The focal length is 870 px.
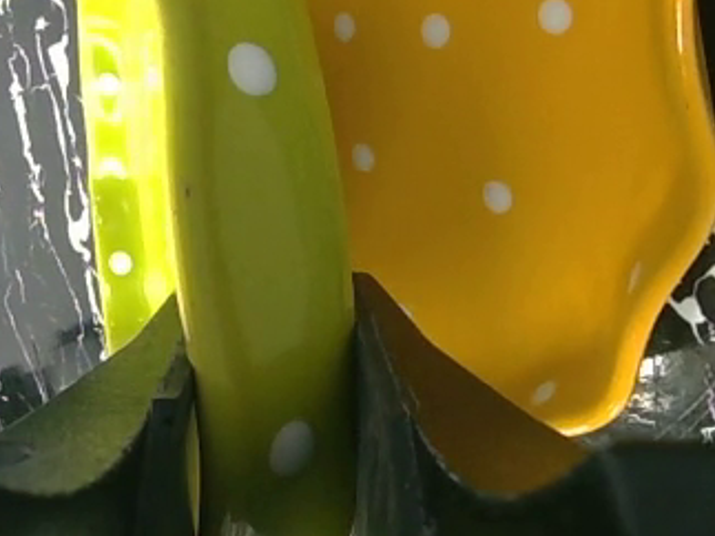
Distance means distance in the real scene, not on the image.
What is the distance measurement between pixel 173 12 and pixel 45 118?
11.39 inches

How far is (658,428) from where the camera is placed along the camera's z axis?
0.20 m

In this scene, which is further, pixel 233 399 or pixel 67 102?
pixel 67 102

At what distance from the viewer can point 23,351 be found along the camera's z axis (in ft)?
1.51

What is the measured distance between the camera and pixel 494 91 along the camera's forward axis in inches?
7.42

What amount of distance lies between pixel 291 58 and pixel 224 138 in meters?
0.01

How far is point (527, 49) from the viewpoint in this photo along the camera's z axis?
0.18 m

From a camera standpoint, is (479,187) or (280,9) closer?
(280,9)

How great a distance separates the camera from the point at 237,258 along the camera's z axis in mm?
105

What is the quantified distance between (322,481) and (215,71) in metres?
0.06

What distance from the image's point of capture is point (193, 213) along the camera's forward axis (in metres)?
0.10

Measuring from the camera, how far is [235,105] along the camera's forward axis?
10.3 cm

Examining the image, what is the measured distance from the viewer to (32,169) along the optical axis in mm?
388

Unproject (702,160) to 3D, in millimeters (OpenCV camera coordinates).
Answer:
(60, -19, 154)

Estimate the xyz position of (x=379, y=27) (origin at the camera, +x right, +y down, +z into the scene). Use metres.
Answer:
(0.005, -0.058, 0.205)

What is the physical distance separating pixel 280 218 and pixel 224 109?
0.01 meters

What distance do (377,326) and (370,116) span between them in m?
0.11

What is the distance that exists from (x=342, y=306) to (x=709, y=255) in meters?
0.10

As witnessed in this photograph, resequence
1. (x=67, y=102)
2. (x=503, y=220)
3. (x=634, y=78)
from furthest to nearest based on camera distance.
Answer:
(x=67, y=102), (x=503, y=220), (x=634, y=78)

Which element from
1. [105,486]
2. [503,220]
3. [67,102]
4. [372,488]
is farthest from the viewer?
[67,102]

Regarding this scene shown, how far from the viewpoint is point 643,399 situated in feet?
0.67

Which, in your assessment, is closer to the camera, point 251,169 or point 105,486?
point 105,486

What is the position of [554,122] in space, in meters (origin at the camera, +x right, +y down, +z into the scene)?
(0.040, -0.030, 0.180)
